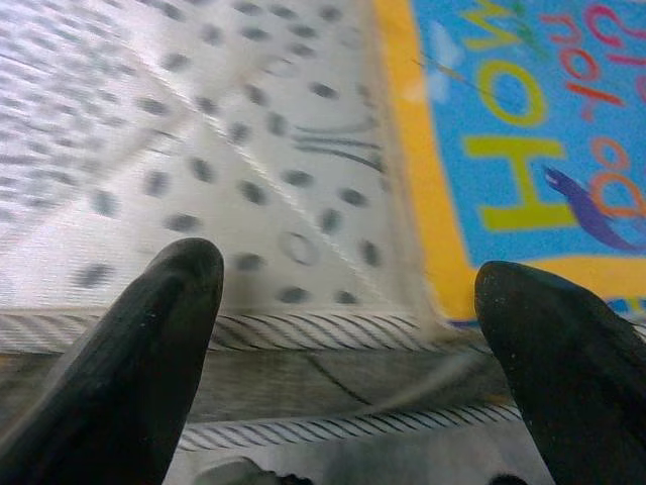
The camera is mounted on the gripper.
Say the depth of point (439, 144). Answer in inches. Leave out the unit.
5.4
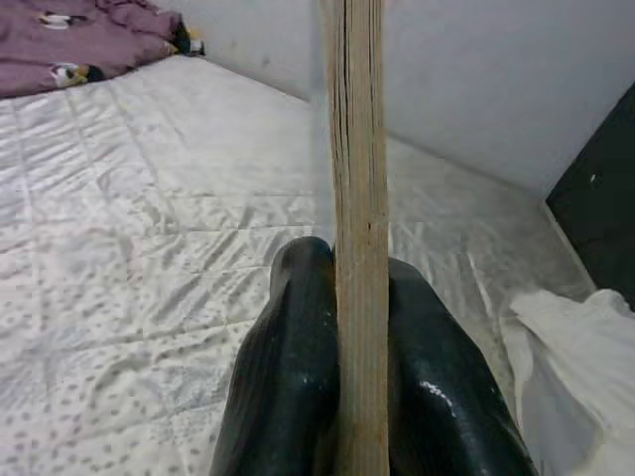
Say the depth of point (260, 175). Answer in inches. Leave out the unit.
34.4
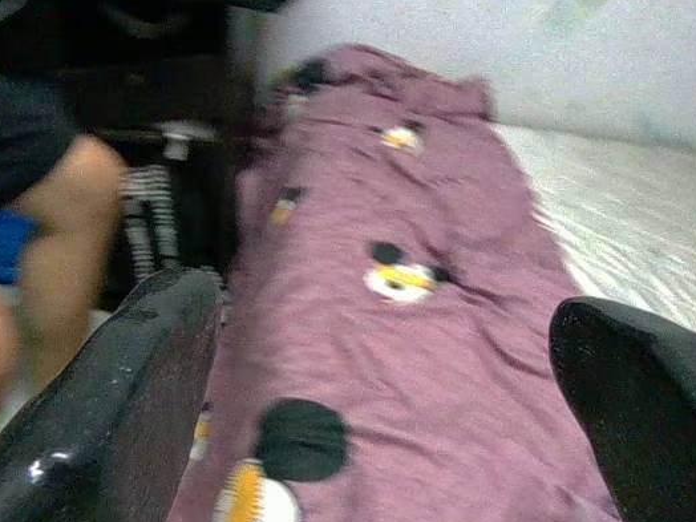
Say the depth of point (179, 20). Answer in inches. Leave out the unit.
35.3
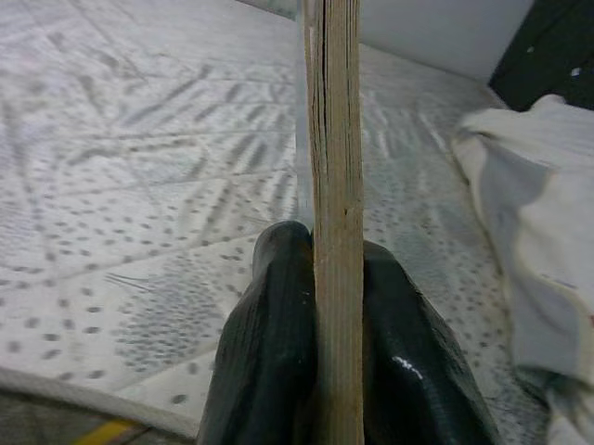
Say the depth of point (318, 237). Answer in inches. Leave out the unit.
2.5
